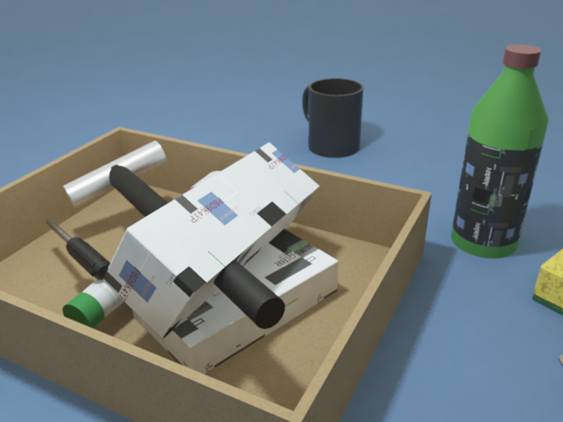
Q1. Is the box @ [205, 236] in excess of 23 in from the lens?
A1. no

Q2. Tell me the distance from the viewpoint to pixel [313, 164].
A2. approximately 30.2 in

Q3. Tell me how far into the scene the screwdriver @ [82, 252] sits, measured from the camera.
A3. approximately 19.2 in

Q4. Checking: how far is the mug @ [333, 117] from my camera right now?
A4. approximately 29.6 in

Q5. which is nearer, pixel [57, 379] or the hammer @ [149, 202]
A5. pixel [57, 379]

